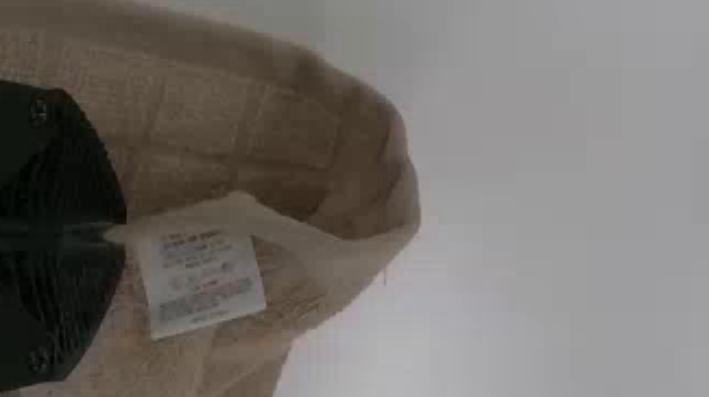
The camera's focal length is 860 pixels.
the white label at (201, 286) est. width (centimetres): 3.4
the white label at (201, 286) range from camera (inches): 10.5
